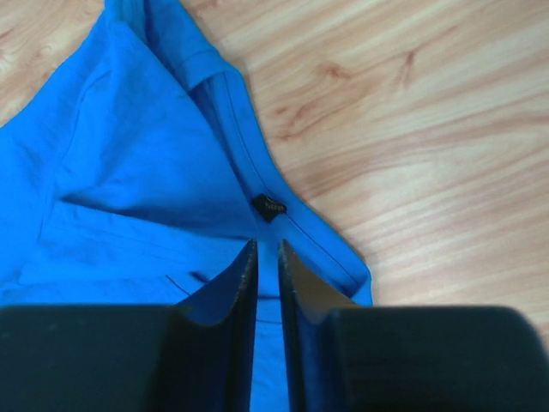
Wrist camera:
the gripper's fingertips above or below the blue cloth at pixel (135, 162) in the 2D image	below
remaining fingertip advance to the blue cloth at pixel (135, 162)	0.070 metres
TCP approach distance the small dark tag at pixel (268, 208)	0.046 metres
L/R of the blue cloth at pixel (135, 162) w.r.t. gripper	left
